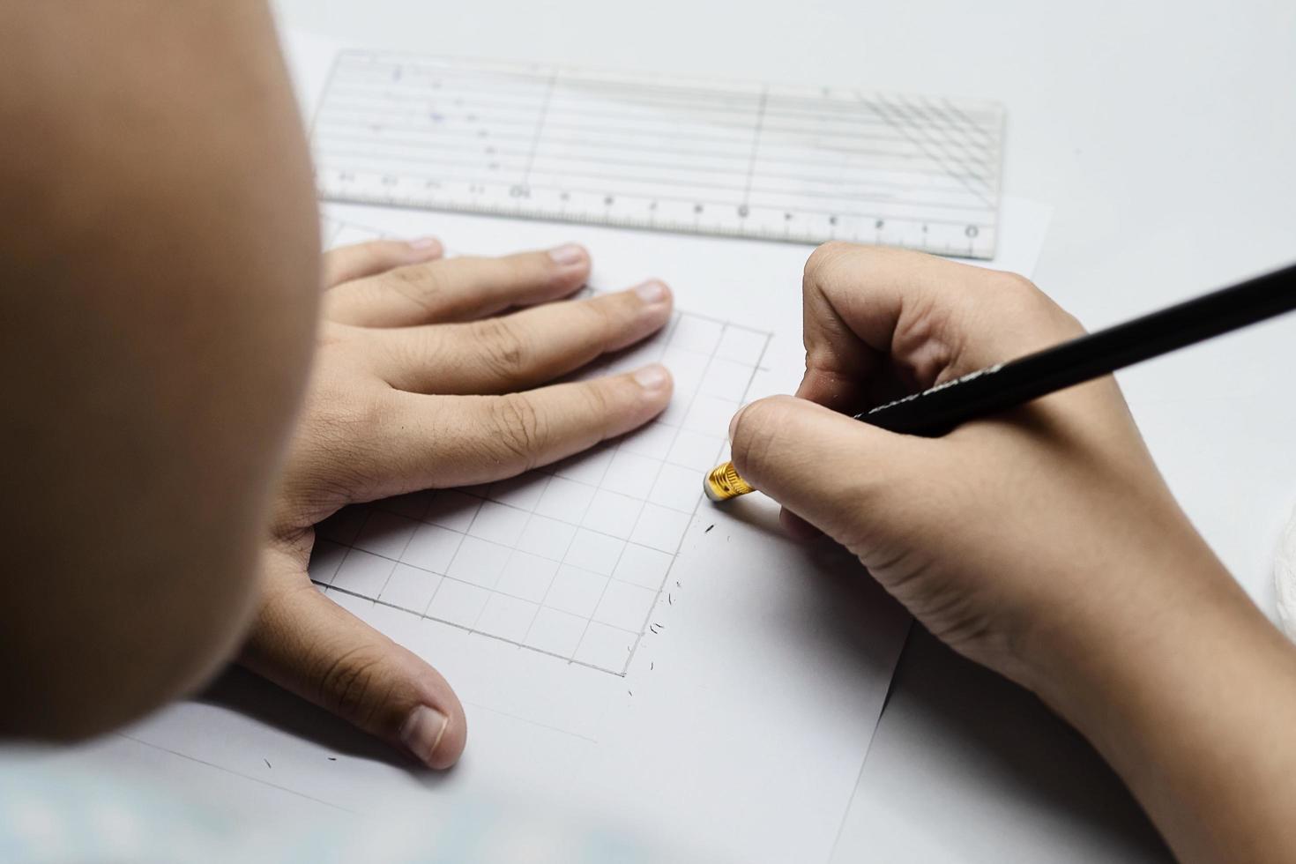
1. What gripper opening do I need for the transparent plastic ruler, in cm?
about 3.4 centimetres
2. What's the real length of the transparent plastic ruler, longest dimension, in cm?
about 15.4 centimetres
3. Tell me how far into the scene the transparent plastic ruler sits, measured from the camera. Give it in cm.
about 29.7 centimetres
